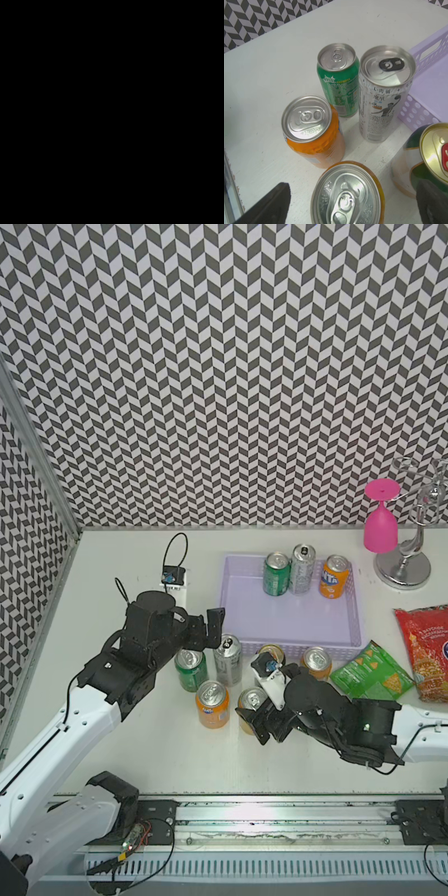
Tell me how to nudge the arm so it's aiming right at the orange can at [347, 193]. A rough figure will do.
left 0 cm / down 2 cm
